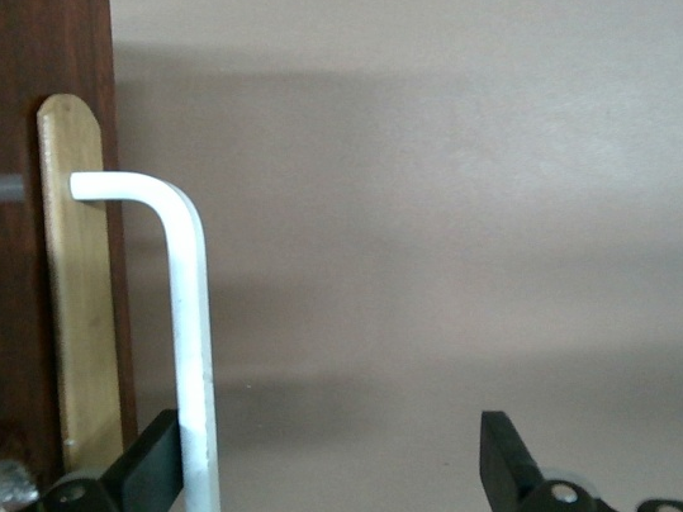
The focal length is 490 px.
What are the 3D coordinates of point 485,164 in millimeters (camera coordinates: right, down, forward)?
(82, -52, 273)

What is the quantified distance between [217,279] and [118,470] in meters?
0.170

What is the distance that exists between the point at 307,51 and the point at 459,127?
9.5cm

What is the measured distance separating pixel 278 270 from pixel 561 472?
0.672ft

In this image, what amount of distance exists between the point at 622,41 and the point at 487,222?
4.98 inches

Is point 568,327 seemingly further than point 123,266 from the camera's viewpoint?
Yes

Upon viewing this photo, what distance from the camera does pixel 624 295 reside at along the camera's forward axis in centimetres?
27.5

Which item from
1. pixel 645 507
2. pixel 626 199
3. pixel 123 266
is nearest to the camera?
pixel 645 507

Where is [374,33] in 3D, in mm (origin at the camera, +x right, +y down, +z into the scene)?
(18, -123, 270)

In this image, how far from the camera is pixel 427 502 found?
0.290 meters

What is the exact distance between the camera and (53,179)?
0.137 m

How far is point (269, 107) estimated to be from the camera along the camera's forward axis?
27.6 cm

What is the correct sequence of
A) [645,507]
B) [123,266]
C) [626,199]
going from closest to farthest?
1. [645,507]
2. [123,266]
3. [626,199]

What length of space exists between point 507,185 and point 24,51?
22.7 cm

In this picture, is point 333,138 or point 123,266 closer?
point 123,266

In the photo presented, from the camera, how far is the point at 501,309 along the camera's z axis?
279mm

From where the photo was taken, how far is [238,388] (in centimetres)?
28.8

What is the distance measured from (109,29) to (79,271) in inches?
3.36

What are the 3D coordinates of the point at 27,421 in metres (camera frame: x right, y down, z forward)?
(-0.080, 0.042, 0.129)

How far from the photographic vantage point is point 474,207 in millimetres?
275

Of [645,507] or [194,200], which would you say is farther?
[194,200]

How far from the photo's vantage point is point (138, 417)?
0.292 m

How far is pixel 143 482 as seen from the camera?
0.122 m
